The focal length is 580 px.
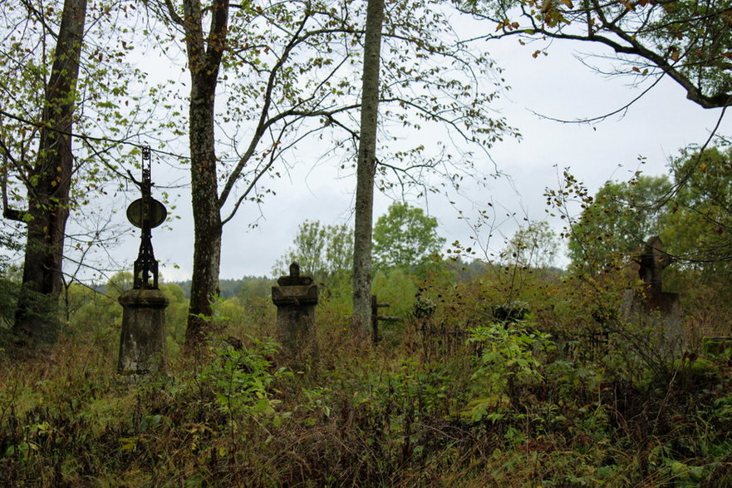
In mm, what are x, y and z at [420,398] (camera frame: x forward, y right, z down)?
(5082, 481, 1357)

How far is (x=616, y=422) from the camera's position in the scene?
5152mm

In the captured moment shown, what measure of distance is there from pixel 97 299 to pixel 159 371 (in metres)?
11.5

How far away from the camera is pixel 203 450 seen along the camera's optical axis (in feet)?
13.6

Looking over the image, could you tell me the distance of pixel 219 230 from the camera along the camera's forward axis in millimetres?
11570

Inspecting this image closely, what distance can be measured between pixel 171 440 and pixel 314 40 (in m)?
11.7

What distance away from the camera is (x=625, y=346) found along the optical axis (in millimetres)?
6363

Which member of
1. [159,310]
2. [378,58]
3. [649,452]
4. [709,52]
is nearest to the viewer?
[649,452]

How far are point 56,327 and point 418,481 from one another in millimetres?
9840

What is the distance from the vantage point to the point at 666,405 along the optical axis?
4863 mm

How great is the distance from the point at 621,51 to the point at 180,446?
8.85m

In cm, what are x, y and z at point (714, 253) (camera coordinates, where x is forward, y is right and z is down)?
(707, 426, 12)

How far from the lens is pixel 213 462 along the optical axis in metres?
3.69

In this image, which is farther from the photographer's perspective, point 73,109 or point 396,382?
point 73,109

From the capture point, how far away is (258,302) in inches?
550

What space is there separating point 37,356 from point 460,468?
318 inches

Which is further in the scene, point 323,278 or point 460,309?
point 323,278

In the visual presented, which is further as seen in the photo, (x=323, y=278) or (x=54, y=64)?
(x=323, y=278)

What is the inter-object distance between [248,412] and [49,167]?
10.2m

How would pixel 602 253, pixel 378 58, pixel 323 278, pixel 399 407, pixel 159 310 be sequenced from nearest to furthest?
pixel 399 407 < pixel 159 310 < pixel 602 253 < pixel 378 58 < pixel 323 278

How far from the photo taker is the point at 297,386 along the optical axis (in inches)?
251

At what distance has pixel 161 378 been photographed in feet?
21.2

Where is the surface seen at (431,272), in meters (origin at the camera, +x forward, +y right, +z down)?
(12.31, 1.40, 0.60)
